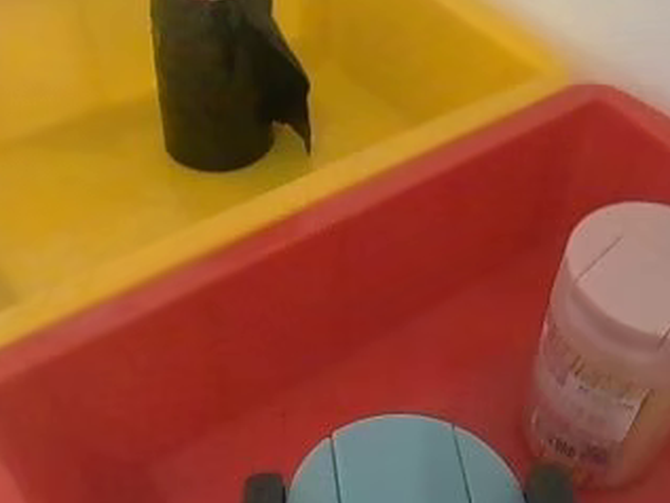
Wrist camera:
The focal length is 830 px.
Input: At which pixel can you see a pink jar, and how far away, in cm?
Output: (635, 345), 20 centimeters
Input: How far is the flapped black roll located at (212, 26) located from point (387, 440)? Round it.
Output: Estimated: 19 centimeters.
